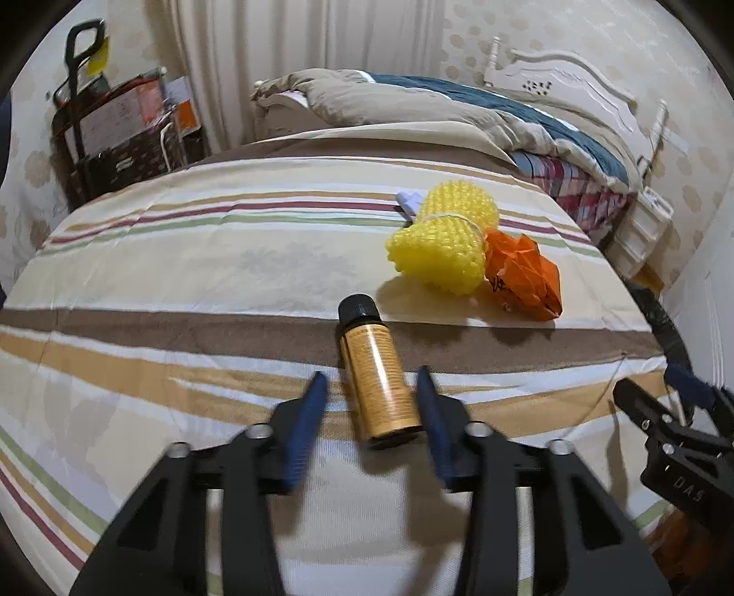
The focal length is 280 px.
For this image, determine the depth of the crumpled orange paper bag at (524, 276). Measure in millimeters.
Roughly 131 mm.

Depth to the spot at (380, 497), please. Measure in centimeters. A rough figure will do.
Roughly 9 cm.

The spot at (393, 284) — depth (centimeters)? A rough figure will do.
Its depth is about 17 cm.

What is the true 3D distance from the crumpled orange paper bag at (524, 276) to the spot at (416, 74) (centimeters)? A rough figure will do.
247 cm or so.

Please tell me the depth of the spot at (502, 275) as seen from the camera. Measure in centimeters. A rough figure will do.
Looks like 14 cm.

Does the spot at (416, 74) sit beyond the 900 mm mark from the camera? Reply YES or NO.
YES

